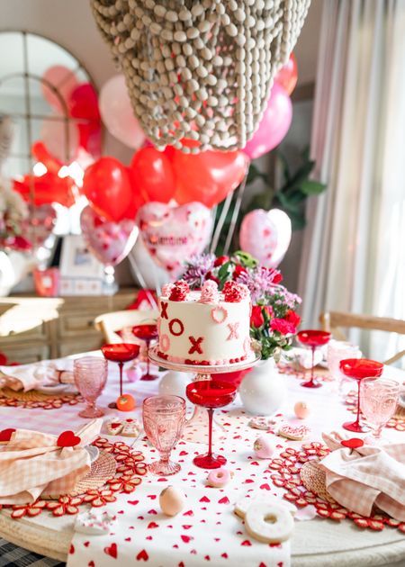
the white frosted cake observed depth	1.7 m
farther from viewpoint the floral arrangement at pixel (262,293) vs the pink round balloon at pixel (271,123)	The pink round balloon
the point at (75,336) or the point at (50,442) in front	The point at (50,442)
true distance the white frosted cake at pixel (204,324) to the pink round balloon at pixel (271,123)	1.2 m
the point at (346,212) distance from lens	3.4 m
